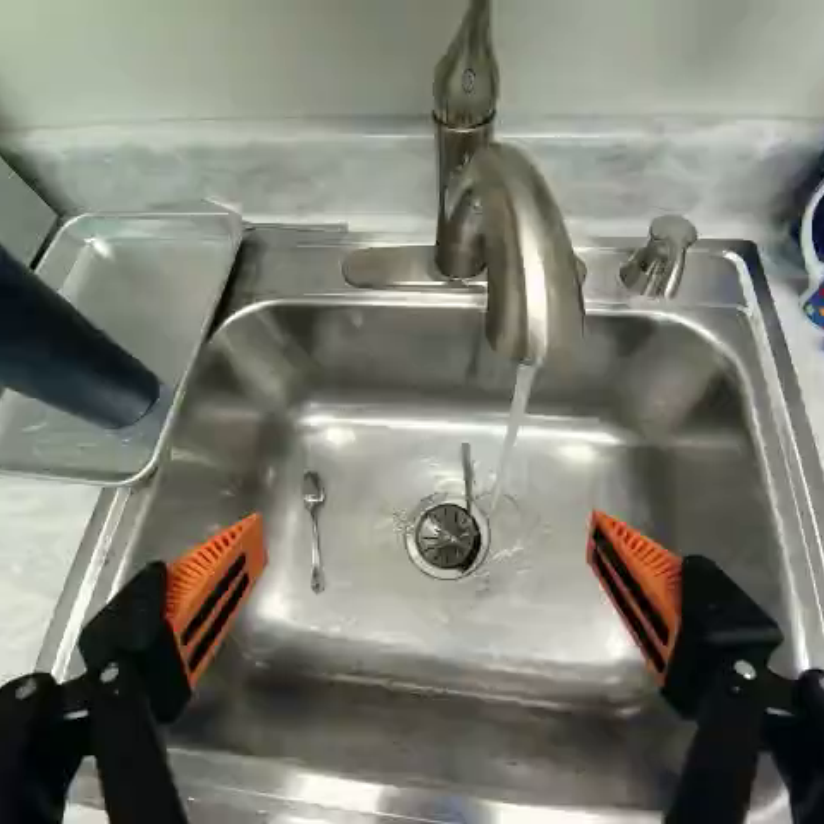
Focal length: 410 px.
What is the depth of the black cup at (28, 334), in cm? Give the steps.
True span ≈ 7.9 cm
Edge pixels: (4, 386), (49, 289)
Span in pixels = √((49 − 4)² + (386 − 289)²) = 107 px
Depth = focal length × true span ÷ span in pixels = 410 × 7.9 ÷ 107 = 30.3 cm
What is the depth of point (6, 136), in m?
0.45
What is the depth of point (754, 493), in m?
0.34
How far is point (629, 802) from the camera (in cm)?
28.2
